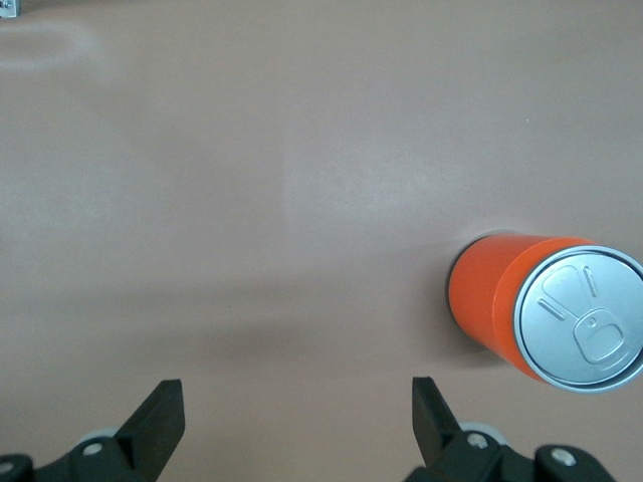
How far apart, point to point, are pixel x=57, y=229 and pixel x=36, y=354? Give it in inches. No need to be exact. 8 inches
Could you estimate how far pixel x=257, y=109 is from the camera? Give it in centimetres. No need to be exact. 61 centimetres
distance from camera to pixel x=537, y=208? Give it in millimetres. 619 millimetres
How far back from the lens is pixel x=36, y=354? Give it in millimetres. 638 millimetres
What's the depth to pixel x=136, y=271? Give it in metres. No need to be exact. 0.63 metres
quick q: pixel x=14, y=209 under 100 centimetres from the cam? Yes
